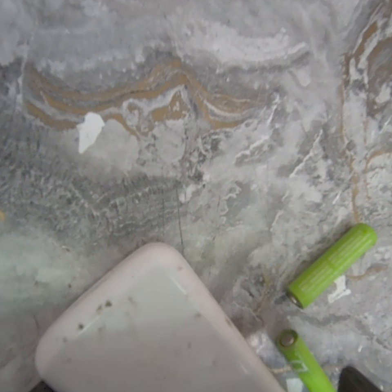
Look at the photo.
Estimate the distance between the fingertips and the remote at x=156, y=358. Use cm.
2.0
